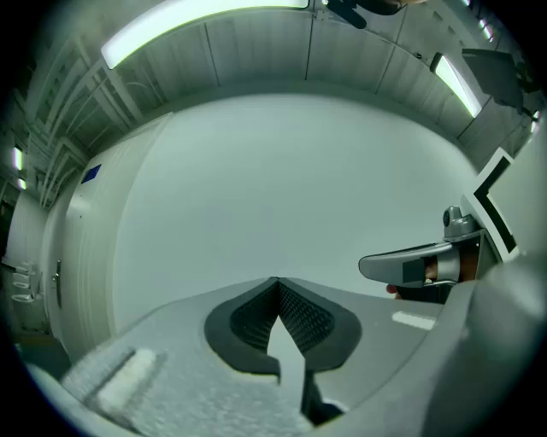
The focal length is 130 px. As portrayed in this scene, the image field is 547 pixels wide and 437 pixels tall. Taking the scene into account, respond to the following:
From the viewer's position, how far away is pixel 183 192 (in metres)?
0.34

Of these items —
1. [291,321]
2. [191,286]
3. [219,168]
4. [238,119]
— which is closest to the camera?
[291,321]

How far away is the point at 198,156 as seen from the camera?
396mm

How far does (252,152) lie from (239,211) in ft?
0.70

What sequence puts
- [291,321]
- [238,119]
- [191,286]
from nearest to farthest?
1. [291,321]
2. [191,286]
3. [238,119]

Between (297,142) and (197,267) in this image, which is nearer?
(197,267)

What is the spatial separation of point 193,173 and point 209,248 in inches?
10.00

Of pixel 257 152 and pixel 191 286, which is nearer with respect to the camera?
pixel 191 286

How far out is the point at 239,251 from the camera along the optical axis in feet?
0.95

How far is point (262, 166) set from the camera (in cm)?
37.9

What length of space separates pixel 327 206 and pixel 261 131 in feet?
1.22

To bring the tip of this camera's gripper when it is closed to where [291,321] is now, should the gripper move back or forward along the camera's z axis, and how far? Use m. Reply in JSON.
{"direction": "back", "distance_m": 0.027}

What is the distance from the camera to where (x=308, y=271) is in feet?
0.92

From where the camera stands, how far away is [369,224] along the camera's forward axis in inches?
12.76

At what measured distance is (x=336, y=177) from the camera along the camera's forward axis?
37.5 centimetres

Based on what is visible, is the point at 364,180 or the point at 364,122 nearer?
the point at 364,180

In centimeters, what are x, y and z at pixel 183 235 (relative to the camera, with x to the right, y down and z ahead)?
(-23.9, 5.0, 29.9)

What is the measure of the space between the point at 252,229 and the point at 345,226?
0.802 ft

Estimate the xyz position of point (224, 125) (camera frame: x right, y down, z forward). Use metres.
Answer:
(-0.211, -0.391, 0.465)

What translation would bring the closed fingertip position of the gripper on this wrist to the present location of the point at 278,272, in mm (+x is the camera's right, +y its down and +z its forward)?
(2, 74, 167)

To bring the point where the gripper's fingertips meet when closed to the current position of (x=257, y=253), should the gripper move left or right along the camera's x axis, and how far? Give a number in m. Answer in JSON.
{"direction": "left", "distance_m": 0.046}

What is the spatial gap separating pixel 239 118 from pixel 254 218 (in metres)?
0.48

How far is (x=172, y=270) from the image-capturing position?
0.27 meters

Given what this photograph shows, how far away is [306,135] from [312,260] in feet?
1.48

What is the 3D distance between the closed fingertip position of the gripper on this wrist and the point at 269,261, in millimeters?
184

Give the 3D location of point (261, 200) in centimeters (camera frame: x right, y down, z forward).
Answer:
(-3.2, -4.3, 33.9)

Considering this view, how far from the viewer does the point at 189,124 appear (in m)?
0.48
